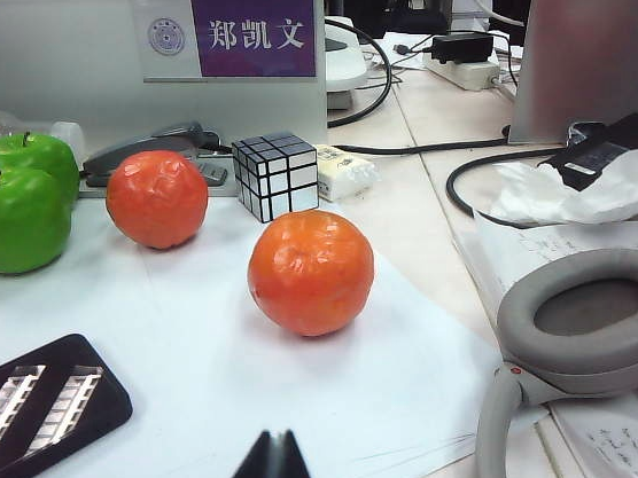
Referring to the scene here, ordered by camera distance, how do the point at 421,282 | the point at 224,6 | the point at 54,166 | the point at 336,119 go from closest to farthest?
1. the point at 421,282
2. the point at 54,166
3. the point at 224,6
4. the point at 336,119

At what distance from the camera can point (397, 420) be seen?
0.273 metres

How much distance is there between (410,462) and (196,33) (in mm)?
448

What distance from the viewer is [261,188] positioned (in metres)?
0.440

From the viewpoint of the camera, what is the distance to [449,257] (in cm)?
40.1

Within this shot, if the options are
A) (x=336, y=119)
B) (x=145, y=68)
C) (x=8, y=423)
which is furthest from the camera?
(x=336, y=119)

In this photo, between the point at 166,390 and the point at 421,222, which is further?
the point at 421,222

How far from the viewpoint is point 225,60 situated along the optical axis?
21.23 inches

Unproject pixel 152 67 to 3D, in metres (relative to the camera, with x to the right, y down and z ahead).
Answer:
(-0.174, -0.179, 0.545)

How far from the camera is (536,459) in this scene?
0.822 feet

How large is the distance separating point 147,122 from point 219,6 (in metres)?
0.152

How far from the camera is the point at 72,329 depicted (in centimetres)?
34.3

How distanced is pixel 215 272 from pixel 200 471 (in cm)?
16.7

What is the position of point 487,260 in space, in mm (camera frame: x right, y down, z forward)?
(125, 16, 387)

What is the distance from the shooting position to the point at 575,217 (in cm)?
41.5

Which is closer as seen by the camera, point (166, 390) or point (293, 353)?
point (166, 390)

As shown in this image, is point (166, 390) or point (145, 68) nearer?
point (166, 390)

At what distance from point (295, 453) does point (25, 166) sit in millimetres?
328

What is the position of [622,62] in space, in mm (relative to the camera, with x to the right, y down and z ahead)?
(320, -187, 548)

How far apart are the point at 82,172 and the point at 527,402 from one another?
1.504 feet

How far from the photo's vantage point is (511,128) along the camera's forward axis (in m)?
0.585

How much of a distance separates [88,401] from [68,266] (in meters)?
0.163

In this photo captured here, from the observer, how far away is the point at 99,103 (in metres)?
0.570
